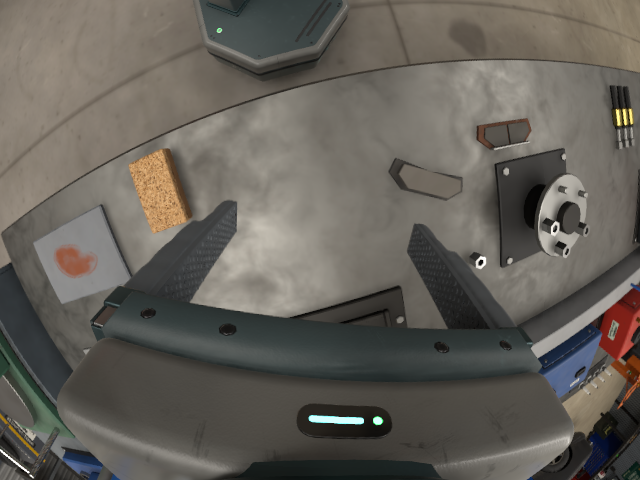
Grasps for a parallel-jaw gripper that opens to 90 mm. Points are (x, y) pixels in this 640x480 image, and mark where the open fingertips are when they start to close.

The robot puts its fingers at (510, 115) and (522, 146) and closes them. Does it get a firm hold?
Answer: Yes

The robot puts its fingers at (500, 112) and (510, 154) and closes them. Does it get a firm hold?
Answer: Yes

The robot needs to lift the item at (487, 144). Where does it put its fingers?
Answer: [[503, 114], [509, 151]]

